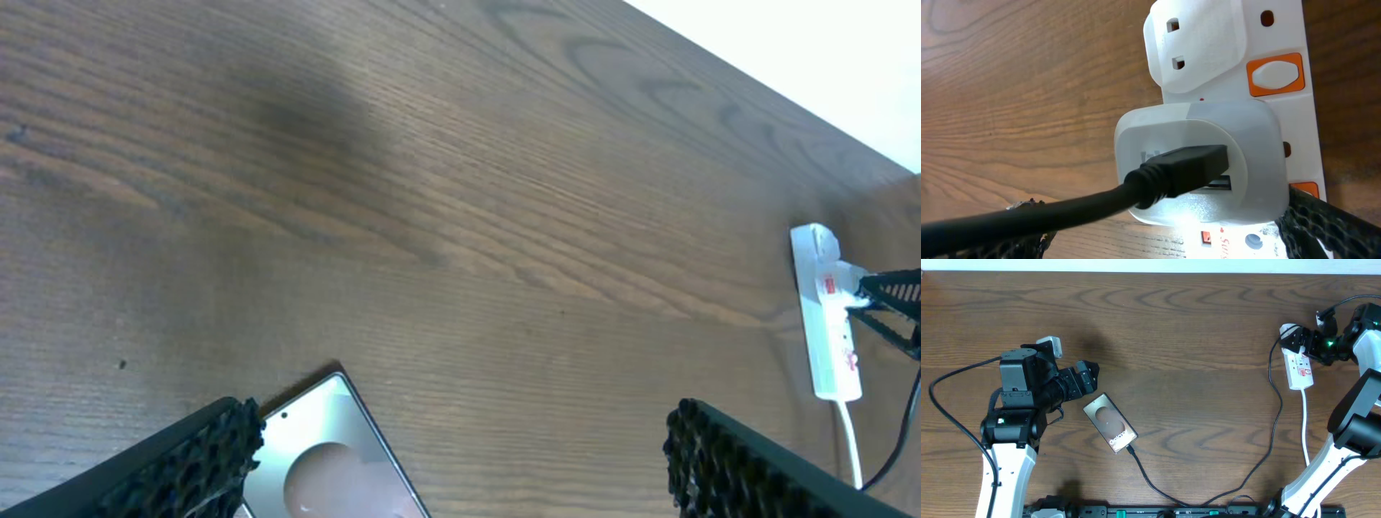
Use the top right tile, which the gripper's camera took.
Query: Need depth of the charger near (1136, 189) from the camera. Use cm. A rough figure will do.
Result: 5
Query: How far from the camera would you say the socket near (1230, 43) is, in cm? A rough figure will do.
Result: 10
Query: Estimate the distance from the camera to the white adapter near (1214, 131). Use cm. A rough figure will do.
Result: 8
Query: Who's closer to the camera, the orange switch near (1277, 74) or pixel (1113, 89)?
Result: orange switch near (1277, 74)
